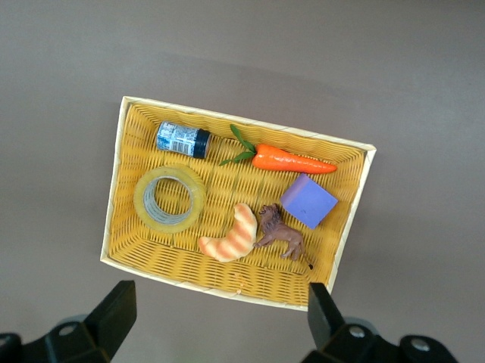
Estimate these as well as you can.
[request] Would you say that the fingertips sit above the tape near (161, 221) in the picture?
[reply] No.
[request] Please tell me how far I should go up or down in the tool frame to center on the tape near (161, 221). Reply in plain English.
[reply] In the gripper's frame, the vertical correction needed to align with the tape near (161, 221) is 42 millimeters down.
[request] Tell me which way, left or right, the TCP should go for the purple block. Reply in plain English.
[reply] Should be right.
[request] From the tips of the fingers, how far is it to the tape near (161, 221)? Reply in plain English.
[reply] approx 350 millimeters
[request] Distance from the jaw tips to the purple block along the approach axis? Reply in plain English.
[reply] I'd say 292 millimeters.
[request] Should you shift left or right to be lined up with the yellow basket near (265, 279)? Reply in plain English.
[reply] The answer is right.
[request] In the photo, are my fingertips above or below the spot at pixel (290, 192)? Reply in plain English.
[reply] In the photo, the fingertips are below the spot at pixel (290, 192).
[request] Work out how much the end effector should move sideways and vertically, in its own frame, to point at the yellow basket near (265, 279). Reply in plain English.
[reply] The gripper should go 52 millimeters to the right and 153 millimeters down.
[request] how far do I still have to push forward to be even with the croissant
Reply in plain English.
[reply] Still 331 millimeters.
